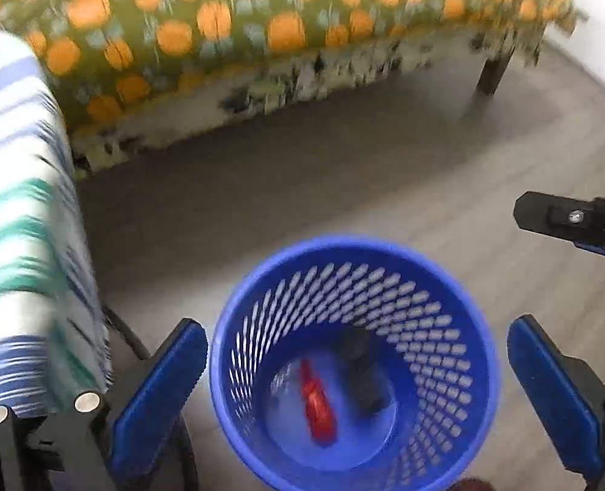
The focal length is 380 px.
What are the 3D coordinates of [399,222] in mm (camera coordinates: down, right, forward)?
(-43, 183, 690)

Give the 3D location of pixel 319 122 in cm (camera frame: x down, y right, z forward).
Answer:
(-28.3, 3.4, 82.7)

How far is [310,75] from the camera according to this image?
58.3cm

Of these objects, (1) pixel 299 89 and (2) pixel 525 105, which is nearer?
(1) pixel 299 89

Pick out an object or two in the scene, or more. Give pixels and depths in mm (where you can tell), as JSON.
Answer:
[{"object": "grey floor", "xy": [421, 155], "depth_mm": 796}, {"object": "blue mesh basket", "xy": [262, 447]}, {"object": "red wrapper", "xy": [315, 402], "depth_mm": 462}]

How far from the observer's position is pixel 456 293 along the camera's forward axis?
1.091ft

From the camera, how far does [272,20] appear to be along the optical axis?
1.242 ft

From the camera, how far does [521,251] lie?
0.674 meters

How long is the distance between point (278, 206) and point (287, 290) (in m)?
0.326

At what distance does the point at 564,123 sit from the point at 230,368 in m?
1.232

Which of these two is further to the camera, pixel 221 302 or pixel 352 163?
pixel 352 163

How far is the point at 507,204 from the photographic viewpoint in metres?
0.739

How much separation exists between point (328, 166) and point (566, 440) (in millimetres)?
723

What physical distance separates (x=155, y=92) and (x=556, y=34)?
1677mm

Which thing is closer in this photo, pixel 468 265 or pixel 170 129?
pixel 170 129

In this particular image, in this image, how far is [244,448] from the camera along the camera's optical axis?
0.823 ft

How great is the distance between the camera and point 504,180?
780mm

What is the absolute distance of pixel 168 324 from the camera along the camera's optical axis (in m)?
0.555
